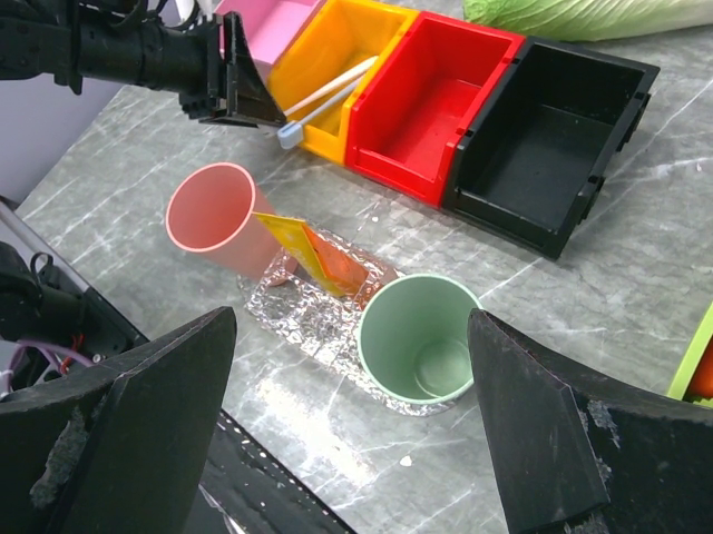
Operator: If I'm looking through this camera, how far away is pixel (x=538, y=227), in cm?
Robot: The depth is 37.5cm.
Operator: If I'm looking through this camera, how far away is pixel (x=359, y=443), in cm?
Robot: The depth is 39.9cm.
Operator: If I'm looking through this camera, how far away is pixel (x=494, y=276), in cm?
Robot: The depth is 42.2cm.
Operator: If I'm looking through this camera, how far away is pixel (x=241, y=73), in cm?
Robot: The depth is 45.0cm.
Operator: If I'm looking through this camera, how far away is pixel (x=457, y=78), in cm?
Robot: The depth is 51.4cm.
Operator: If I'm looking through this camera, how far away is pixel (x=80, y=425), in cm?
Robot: The depth is 7.0cm.
